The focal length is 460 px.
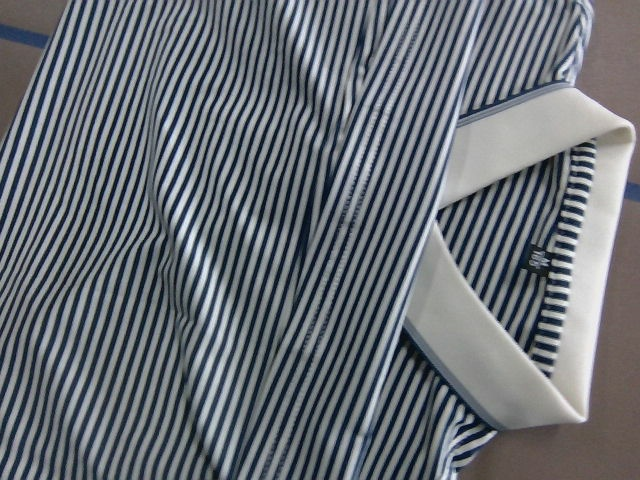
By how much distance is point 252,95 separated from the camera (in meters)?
0.280

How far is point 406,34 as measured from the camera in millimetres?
278

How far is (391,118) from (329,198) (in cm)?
5.9

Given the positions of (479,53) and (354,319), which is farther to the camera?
(479,53)

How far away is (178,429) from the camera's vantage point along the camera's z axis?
246 millimetres

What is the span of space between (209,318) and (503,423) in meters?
0.160

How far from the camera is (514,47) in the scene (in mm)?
270

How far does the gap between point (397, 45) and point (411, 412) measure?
209 mm

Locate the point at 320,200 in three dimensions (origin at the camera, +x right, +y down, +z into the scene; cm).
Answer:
(0.0, -2.1, 26.0)

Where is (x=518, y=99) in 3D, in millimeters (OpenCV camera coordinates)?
(111, -78, 260)

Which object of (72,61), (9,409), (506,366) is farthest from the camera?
(72,61)

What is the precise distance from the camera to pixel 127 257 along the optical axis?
0.863 ft

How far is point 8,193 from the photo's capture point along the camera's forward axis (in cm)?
27.6

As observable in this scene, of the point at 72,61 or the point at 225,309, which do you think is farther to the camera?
the point at 72,61

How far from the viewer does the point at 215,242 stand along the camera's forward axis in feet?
0.858

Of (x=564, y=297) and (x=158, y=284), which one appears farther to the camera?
(x=158, y=284)

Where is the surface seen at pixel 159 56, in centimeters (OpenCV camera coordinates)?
(-10.0, -11.2, 28.5)

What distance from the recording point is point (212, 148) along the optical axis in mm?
273

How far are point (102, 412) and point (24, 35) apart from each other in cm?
24.2

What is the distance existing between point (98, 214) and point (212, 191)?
6.9cm

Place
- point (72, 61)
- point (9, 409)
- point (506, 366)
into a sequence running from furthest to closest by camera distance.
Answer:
point (72, 61) > point (9, 409) > point (506, 366)

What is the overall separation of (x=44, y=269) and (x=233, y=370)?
125 mm

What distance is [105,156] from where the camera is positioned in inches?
10.90
